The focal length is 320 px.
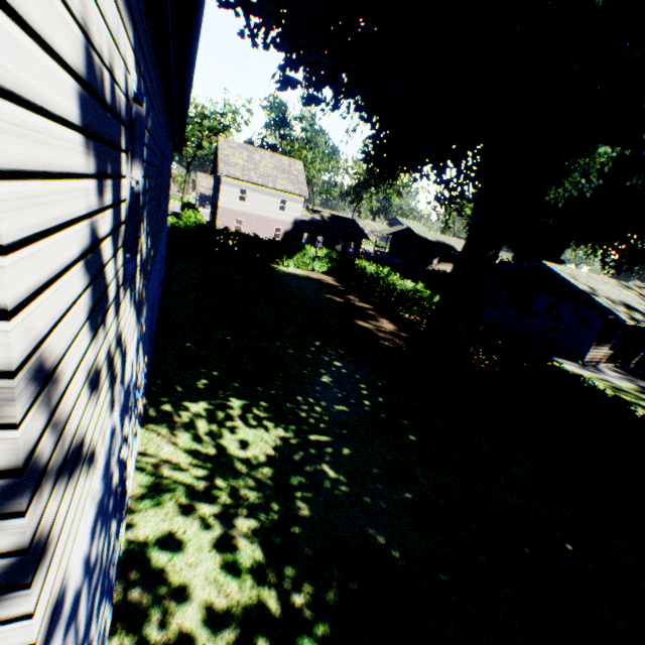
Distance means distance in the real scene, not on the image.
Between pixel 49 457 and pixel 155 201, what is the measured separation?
19.2 ft

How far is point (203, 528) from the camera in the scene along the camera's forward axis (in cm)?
552

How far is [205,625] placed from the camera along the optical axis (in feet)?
14.2

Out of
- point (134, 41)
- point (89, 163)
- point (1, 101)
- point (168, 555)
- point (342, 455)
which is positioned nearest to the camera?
point (1, 101)

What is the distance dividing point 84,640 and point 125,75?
383 cm

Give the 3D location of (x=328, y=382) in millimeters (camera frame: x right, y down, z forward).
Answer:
(195, 2111, 11352)

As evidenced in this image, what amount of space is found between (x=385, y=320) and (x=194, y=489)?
16231 millimetres

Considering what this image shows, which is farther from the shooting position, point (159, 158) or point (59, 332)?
point (159, 158)

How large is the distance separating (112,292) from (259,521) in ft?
17.4

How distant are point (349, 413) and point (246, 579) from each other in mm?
5396

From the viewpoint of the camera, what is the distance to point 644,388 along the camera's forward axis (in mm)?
19812

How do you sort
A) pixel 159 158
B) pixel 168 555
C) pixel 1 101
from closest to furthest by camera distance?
pixel 1 101 → pixel 168 555 → pixel 159 158

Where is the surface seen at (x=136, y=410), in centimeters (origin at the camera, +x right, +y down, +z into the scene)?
(-317, 150, 550)

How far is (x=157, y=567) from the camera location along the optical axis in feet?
15.8

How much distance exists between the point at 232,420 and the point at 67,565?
6902 mm

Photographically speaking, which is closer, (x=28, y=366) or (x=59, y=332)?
(x=28, y=366)

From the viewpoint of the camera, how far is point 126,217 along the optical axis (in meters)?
2.56

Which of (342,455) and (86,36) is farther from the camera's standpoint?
(342,455)

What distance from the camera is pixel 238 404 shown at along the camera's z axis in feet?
29.5

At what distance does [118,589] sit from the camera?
4.47 metres

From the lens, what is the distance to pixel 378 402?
1084 cm

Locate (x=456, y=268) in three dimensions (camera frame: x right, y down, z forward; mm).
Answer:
(5302, -2141, 12805)

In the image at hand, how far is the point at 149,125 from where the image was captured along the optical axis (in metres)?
3.78
